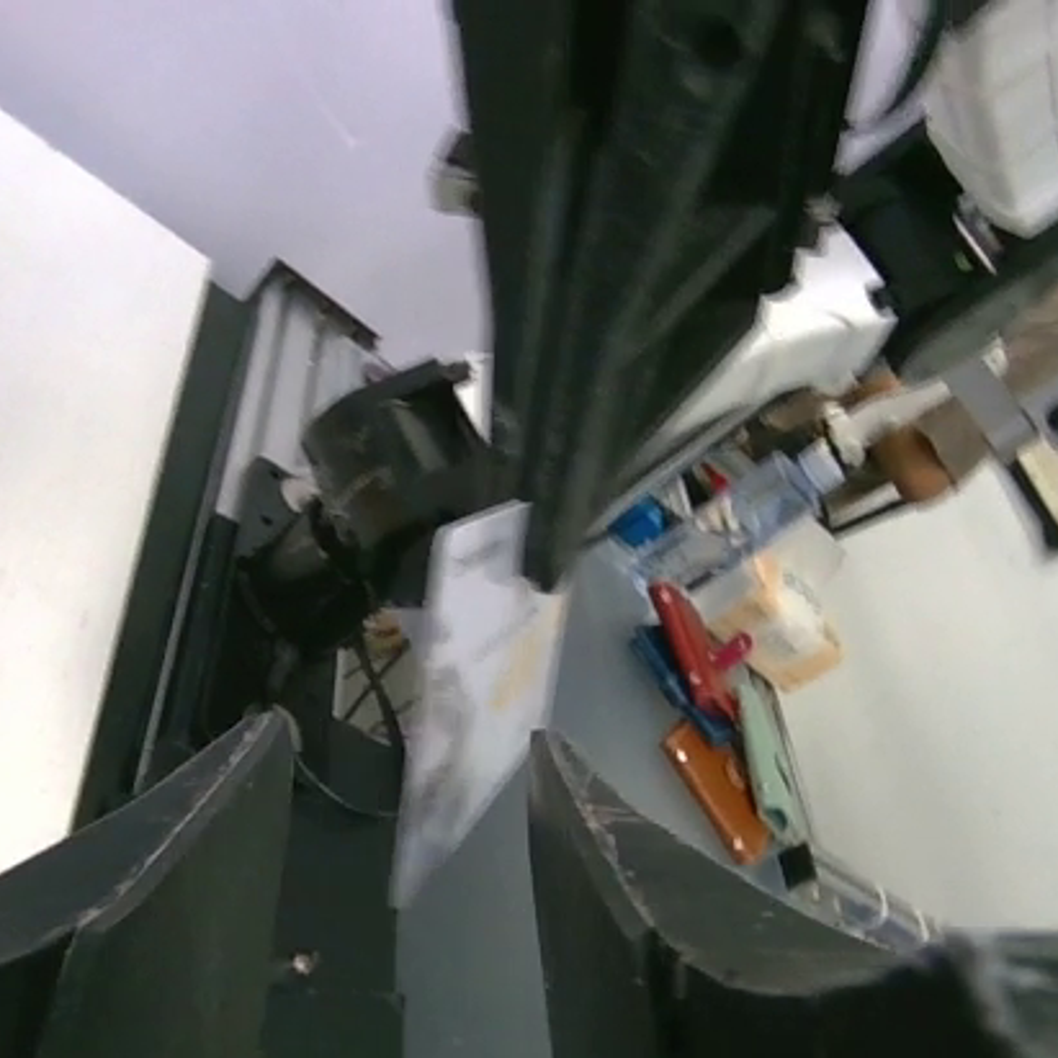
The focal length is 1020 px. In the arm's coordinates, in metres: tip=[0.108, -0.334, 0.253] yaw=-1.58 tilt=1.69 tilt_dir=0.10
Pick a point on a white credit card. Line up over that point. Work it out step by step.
White credit card: at (490, 637)
Where the gripper would land: (403, 745)
Gap right in the picture ≈ 0.001 m
Gap up in the picture ≈ 0.010 m
Picture right, in the arm's axes = (cos(yaw), sin(yaw)) = (cos(-1.58), sin(-1.58)) = (-0.009, -1.000)
Picture up, in the arm's axes = (-sin(yaw), cos(yaw)) = (1.000, -0.009)
Move = gap right * picture right + gap up * picture up = 0.001 * (-0.009, -1.000) + 0.010 * (1.000, -0.009) = (0.010, -0.001) m
Target = tip + move = (0.108, -0.334) + (0.010, -0.001) = (0.118, -0.335) m
Distance to move = sqrt(0.010^2 + (-0.001)^2) = 0.010 m
Lined up before the move (within 0.02 m)? 0.010 < 0.02, so yes
